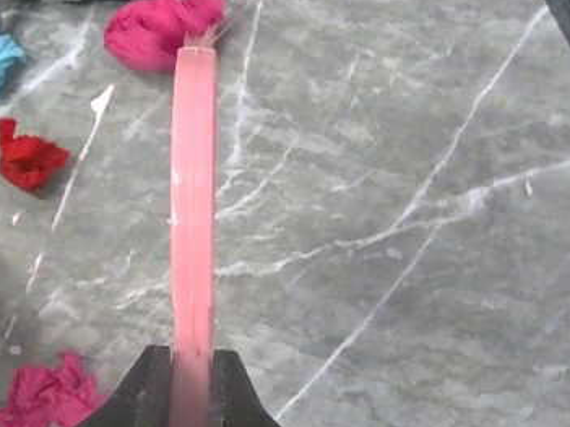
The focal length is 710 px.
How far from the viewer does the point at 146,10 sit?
1.395 ft

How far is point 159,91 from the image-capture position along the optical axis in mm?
444

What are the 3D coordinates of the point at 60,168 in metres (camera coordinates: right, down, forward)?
(-0.138, -0.028, 0.426)

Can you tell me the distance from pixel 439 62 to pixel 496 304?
148 mm

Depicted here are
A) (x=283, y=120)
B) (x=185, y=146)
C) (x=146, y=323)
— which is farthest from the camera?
(x=283, y=120)

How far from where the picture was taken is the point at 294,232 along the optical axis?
41.6cm

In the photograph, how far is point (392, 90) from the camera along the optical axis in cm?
43.6

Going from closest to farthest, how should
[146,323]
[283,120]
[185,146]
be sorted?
[185,146], [146,323], [283,120]

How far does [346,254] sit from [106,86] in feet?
0.606

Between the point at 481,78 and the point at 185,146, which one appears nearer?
the point at 185,146

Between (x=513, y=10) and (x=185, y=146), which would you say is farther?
(x=513, y=10)

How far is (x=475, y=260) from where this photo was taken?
1.335 feet

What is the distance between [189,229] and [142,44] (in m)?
0.293

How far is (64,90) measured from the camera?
447 millimetres

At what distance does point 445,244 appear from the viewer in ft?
1.345

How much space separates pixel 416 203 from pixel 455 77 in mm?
81

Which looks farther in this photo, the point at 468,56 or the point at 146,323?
the point at 468,56

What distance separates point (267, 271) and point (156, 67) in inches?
5.62

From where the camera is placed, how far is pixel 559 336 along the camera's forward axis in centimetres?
39.4

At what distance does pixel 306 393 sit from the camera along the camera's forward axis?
1.285ft

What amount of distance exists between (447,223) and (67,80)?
252 millimetres

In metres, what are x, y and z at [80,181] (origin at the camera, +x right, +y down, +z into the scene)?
(-0.128, -0.020, 0.431)

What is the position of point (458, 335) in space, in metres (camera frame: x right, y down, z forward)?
(0.095, 0.068, 0.396)
